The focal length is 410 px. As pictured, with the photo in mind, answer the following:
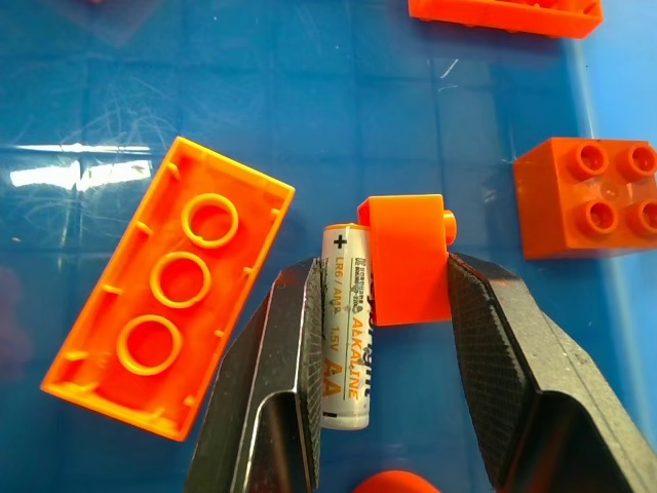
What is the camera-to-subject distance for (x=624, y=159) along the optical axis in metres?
0.114

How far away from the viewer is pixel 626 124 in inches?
5.81

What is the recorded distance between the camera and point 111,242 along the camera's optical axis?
0.107 metres

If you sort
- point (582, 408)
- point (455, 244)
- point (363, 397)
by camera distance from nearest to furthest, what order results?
point (582, 408)
point (363, 397)
point (455, 244)

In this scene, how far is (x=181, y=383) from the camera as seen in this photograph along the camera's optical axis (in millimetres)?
94

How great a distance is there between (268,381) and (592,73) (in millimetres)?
164

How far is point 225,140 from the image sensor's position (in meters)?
0.120

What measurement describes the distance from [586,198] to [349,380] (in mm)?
84

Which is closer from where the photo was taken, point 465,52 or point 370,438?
point 370,438

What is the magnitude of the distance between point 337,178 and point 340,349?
2.16 inches

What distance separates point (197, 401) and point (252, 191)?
0.052 metres

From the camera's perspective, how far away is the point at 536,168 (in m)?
0.123

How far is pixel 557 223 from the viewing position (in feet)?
0.375

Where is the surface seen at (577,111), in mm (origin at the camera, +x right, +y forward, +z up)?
(92, 145, 49)

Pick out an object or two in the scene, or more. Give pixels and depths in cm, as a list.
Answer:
- small orange brick (408, 259): 9.8 cm
- AA alkaline battery (345, 329): 9.3 cm
- overturned long orange brick (169, 300): 9.6 cm
- square four-stud orange brick (585, 196): 11.4 cm

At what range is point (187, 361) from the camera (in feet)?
0.314

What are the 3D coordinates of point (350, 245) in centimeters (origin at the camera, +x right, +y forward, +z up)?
(0.6, 9.6, 0.0)
